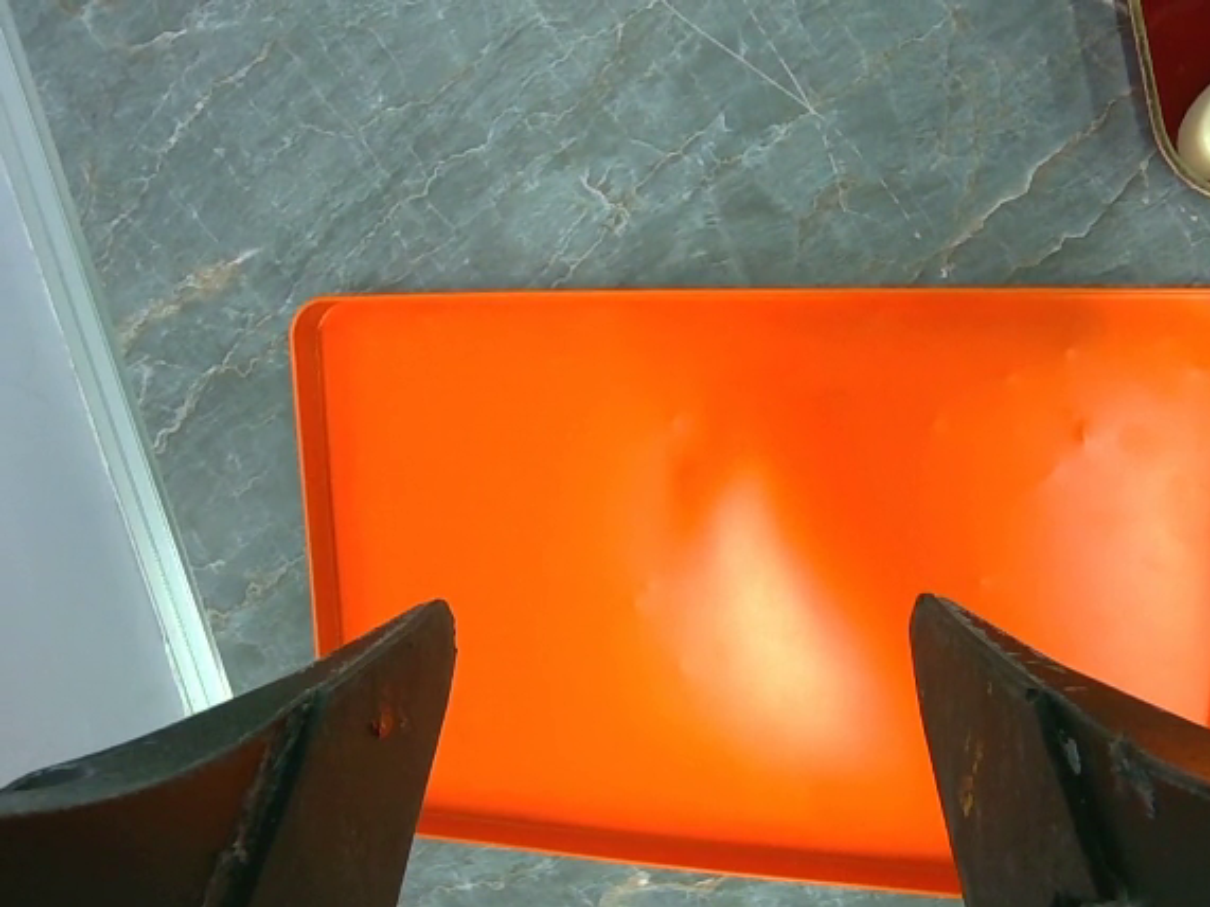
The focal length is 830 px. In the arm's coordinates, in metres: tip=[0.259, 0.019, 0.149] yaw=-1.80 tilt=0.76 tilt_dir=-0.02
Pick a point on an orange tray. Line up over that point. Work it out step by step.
Orange tray: pixel (681, 507)
Going straight down, the gripper lands at: (767, 511)
Gap right in the picture ≈ -0.029 m
Gap up in the picture ≈ 0.001 m
Picture right, in the arm's axes = (cos(yaw), sin(yaw)) = (cos(-1.80), sin(-1.80)) = (-0.227, -0.974)
Picture up, in the arm's axes = (-sin(yaw), cos(yaw)) = (0.974, -0.227)
Move = gap right × picture right + gap up × picture up = -0.029 × (-0.227, -0.974) + 0.001 × (0.974, -0.227) = (0.008, 0.028) m
Goal = tip + move = (0.259, 0.019) + (0.008, 0.028) = (0.267, 0.047) m
Length of the move = √(0.008² + 0.028²) = 0.029 m
Lined up before moving (within 0.02 m)? 0.029 ≥ 0.02, so no
